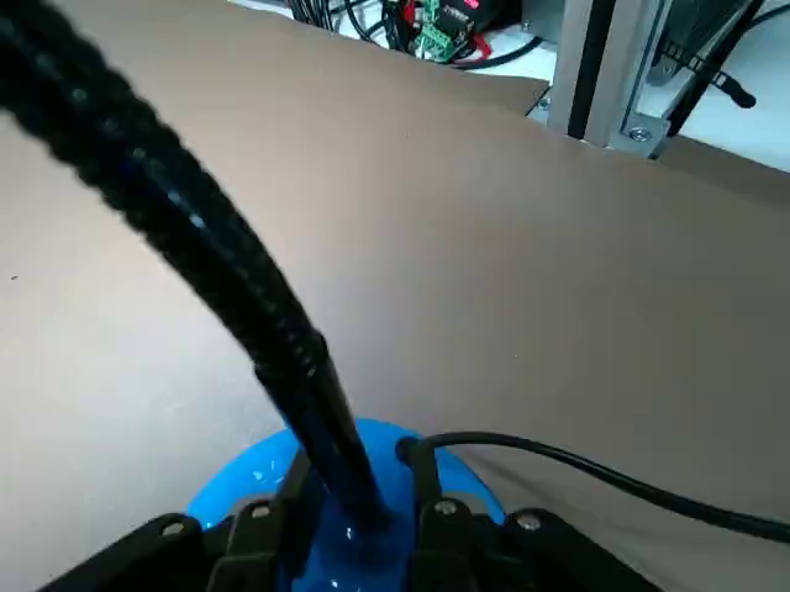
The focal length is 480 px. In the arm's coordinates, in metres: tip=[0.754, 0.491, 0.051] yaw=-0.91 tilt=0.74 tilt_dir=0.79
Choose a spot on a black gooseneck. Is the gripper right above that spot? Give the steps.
Black gooseneck: pixel (324, 413)
Going straight down, the gripper lands at: (370, 465)
Offset right in the image ≈ 0.006 m (as if seen from straight overhead; perspective puts the point's pixel left of the landing spot)
Offset up in the image ≈ -0.015 m (as if seen from straight overhead; perspective puts the point's pixel above the landing spot)
Image right, in the arm's axes = (cos(yaw), sin(yaw)) = (cos(-0.91), sin(-0.91)) = (0.614, -0.790)
Image up, in the arm's axes = (-sin(yaw), cos(yaw)) = (0.790, 0.614)
Move = offset right · image right + offset up · image up = 0.006 · (0.614, -0.790) + (-0.015) · (0.790, 0.614) = (-0.008, -0.014) m
Goal = tip + move = (0.754, 0.491) + (-0.008, -0.014) = (0.746, 0.477) m
Length of the move = √((-0.008)² + (-0.014)²) = 0.016 m
Lined up (within 0.02 m)? 0.016 < 0.02, so yes
